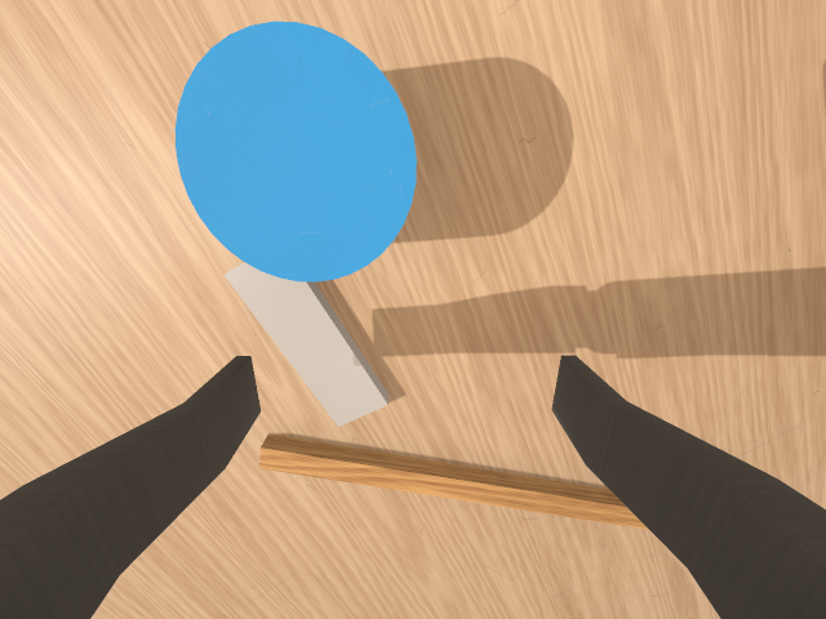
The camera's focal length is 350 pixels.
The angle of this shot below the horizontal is 69°.
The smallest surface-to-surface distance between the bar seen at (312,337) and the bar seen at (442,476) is 15 millimeters.
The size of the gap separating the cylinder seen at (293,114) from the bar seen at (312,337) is 5 millimeters.
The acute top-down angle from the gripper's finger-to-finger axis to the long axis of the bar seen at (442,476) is 11°.
